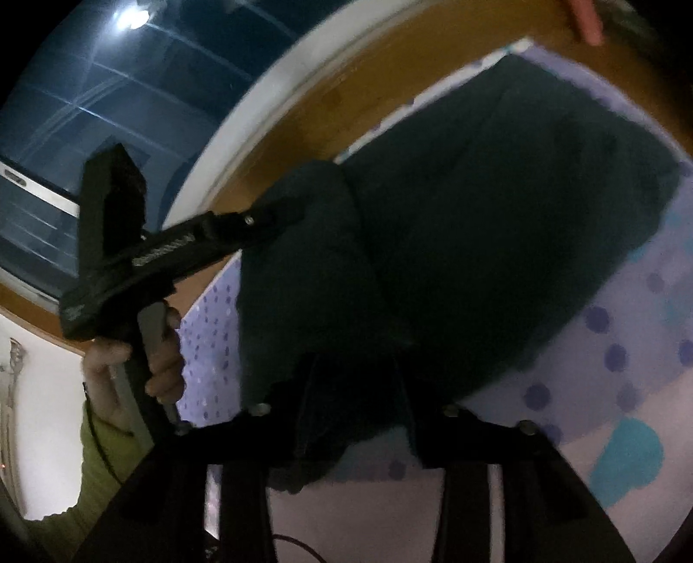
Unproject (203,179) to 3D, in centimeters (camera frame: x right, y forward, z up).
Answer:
(-20.9, 31.4, 15.7)

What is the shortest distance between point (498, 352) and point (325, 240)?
12.6cm

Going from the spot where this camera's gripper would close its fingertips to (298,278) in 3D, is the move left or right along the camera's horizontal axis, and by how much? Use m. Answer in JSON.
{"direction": "left", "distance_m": 0.034}

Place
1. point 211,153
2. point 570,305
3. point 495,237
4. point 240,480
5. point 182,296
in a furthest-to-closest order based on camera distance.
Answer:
point 182,296 → point 211,153 → point 495,237 → point 570,305 → point 240,480

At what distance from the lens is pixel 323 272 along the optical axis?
165 millimetres

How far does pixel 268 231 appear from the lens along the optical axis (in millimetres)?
174

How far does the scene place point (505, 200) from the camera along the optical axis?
4.88 inches

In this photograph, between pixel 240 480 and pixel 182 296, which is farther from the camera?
pixel 182 296

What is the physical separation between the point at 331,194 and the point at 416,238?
76mm

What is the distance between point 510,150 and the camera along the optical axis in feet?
0.406

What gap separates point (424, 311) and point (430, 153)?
11.2cm

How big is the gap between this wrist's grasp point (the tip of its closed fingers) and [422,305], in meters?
0.051

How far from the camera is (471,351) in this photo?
0.389 feet

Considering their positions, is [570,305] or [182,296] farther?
[182,296]

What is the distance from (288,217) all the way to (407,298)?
0.326 ft

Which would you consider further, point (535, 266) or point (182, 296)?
point (182, 296)

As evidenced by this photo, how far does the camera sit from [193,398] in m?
0.343

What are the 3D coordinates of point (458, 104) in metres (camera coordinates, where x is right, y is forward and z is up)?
(0.083, 0.152, 0.140)

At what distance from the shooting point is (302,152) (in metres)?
0.249

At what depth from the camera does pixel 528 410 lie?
0.090 metres

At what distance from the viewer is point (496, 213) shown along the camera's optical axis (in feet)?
0.415

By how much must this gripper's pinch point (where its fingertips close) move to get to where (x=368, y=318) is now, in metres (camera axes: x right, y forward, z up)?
(0.010, 0.021, 0.019)

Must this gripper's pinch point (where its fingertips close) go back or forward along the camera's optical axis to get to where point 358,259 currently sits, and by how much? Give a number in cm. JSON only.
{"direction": "forward", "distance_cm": 4.1}

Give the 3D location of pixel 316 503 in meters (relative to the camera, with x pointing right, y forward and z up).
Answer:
(-0.024, 0.147, -0.159)

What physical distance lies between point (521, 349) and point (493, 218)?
0.235 feet

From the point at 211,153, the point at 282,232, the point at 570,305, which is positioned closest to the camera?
the point at 570,305
